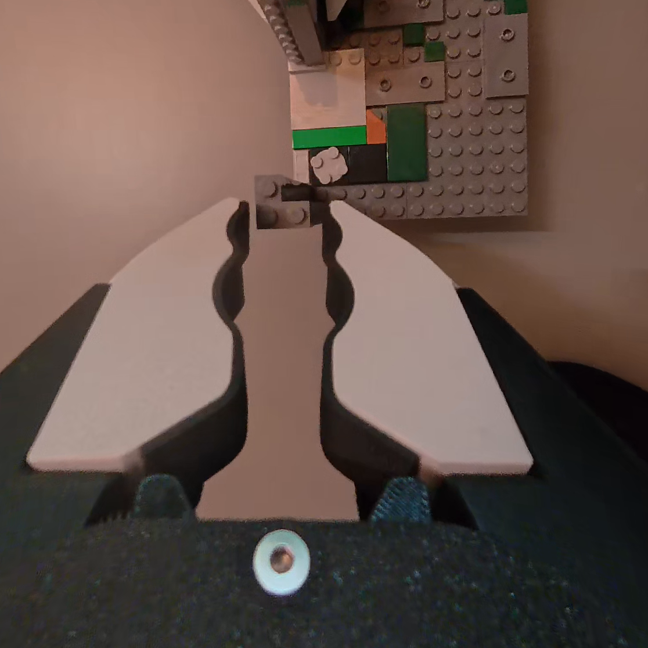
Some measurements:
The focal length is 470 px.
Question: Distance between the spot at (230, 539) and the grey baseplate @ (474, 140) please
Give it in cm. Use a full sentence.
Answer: The grey baseplate @ (474, 140) lies at a distance from the spot at (230, 539) of about 18.1 cm.

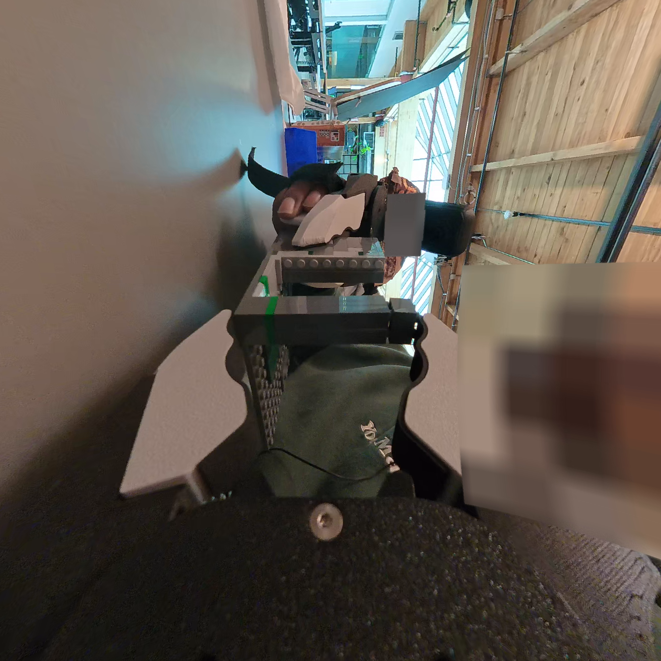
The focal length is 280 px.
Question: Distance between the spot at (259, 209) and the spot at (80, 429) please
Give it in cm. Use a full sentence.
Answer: The spot at (80, 429) lies at a distance from the spot at (259, 209) of about 31.3 cm.

